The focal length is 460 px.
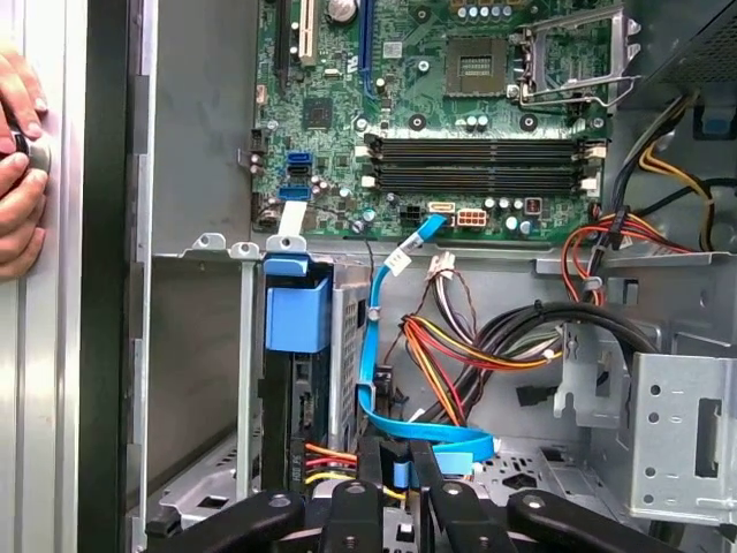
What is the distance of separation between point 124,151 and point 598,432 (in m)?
0.310

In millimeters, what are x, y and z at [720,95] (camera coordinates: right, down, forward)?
(218, -117, 280)

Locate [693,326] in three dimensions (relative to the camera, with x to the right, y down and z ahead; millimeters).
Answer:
(136, 18, 188)

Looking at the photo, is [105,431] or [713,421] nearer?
[713,421]

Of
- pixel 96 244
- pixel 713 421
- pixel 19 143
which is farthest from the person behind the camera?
pixel 19 143

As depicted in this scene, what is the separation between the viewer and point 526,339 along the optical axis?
30.3 centimetres

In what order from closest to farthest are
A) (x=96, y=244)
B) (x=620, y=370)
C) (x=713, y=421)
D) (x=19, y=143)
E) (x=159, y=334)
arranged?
(x=713, y=421)
(x=96, y=244)
(x=159, y=334)
(x=620, y=370)
(x=19, y=143)

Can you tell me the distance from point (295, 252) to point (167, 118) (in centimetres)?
11.9

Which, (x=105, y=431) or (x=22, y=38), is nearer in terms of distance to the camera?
(x=105, y=431)

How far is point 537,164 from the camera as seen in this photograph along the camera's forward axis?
0.979ft

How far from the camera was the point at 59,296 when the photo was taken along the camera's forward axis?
0.381m

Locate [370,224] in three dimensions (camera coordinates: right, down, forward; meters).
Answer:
(0.001, -0.041, 0.320)

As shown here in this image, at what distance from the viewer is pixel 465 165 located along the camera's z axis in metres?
0.307

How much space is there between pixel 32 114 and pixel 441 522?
0.433 meters

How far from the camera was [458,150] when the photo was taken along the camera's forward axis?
1.006 feet

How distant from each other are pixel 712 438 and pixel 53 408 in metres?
0.453

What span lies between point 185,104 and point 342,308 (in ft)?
0.506

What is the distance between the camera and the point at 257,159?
32.2 centimetres

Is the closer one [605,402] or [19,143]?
[605,402]

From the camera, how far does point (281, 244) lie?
186mm

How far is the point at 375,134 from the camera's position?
31.9cm

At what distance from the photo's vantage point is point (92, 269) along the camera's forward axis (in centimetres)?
18.3

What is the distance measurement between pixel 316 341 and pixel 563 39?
0.864 feet
